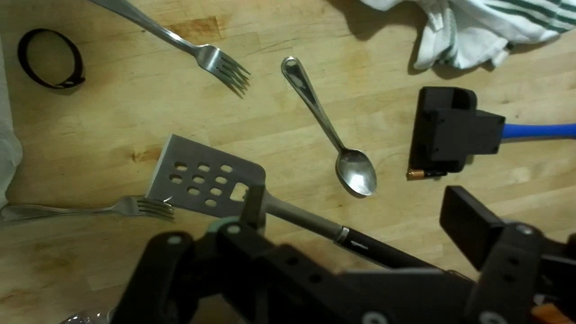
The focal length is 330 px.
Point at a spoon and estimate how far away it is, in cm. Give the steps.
Pixel: (333, 136)
Edge pixels: (290, 57), (369, 195)
Size in pixels = sqrt((369 - 290)^2 + (195 - 57)^2) = 159 px
True size: about 19.2 cm
Distance = focal length * true size / size in pixels = 330 * 19.2 / 159 = 39.8 cm
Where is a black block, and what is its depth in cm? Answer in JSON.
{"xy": [454, 130], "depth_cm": 37.3}
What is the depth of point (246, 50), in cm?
36.8
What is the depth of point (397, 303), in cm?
8.4
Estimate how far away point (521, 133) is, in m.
0.407
